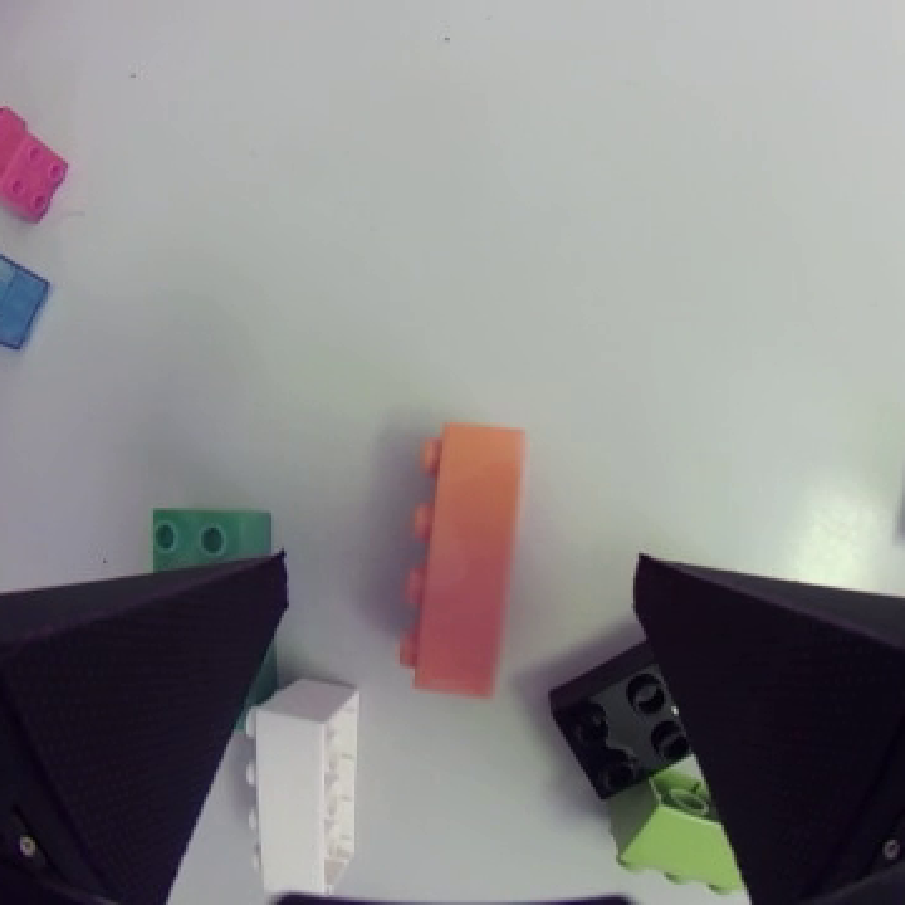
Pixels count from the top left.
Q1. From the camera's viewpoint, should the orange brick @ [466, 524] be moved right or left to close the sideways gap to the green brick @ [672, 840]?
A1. right

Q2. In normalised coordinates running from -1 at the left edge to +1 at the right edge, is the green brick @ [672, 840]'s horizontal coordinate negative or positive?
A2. positive

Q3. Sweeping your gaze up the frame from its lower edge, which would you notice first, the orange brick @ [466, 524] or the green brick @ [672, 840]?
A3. the green brick

